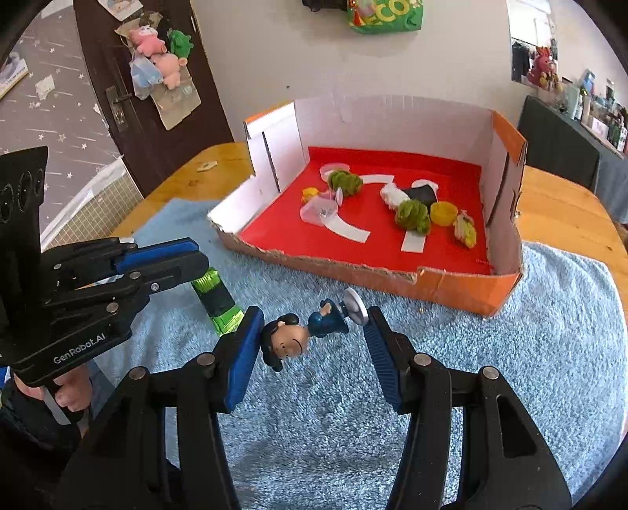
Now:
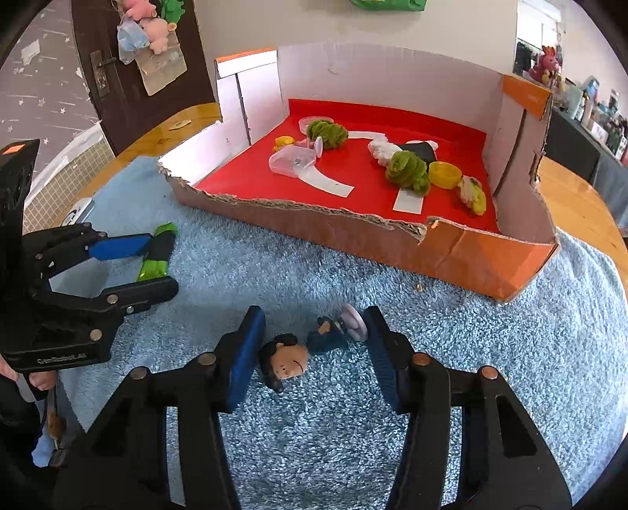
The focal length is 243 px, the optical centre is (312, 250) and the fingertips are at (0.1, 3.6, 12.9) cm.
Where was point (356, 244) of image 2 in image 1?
[373, 283]
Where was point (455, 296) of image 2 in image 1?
[448, 315]
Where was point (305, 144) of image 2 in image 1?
[328, 195]
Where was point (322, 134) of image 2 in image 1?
[341, 184]
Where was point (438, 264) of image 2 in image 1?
[433, 293]
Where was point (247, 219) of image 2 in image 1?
[289, 265]
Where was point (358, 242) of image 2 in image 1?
[374, 281]
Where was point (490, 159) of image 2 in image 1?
[484, 191]
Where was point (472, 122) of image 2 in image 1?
[468, 158]
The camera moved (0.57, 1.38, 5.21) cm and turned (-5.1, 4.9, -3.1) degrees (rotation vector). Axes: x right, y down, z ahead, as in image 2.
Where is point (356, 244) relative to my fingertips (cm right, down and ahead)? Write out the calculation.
In image 1: (373, 283)
Lens distortion: too large to triangulate
Depth ≈ 13.2 cm
Right of the camera = (x − centre x) × depth / focal length = (356 − 312) × 13.2 / 243 = 2.4 cm
Down from the camera = (y − centre y) × depth / focal length = (244 − 250) × 13.2 / 243 = -0.3 cm
Offset = (right, down, depth) − fingertips = (2.4, -0.3, 13.2) − (0.1, 3.6, 12.9) = (2.3, -3.9, 0.3) cm
If I closed now, would that point be between the fingertips? no
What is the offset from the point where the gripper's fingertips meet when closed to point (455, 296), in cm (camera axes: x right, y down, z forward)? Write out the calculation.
In image 1: (448, 315)
Lens distortion: too large to triangulate
Depth ≈ 12.1 cm
Right of the camera ≈ 8.3 cm
Down from the camera ≈ 2.6 cm
Offset = (right, down, depth) − fingertips = (8.3, 2.6, 12.1) − (0.1, 3.6, 12.9) = (8.2, -1.0, -0.8) cm
If I closed now, would that point be between the fingertips? no
